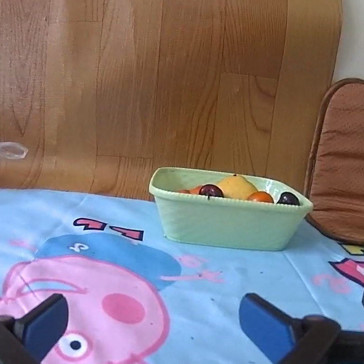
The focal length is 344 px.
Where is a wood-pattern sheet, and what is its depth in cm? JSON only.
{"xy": [122, 41], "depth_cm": 44.4}
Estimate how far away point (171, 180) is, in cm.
46.0
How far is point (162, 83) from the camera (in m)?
0.47
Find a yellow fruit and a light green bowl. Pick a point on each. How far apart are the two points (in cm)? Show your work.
Yellow fruit: pixel (236, 186), depth ≈ 36.3 cm
Light green bowl: pixel (224, 221), depth ≈ 32.2 cm
Difference in the image plane ≈ 4.3 cm
Depth difference = 36.3 - 32.2 = 4.1 cm
Straight-line distance = sqrt(difference in the image plane^2 + depth difference^2) = sqrt(4.3^2 + 4.1^2) = 5.9 cm
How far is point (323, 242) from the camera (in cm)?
37.2
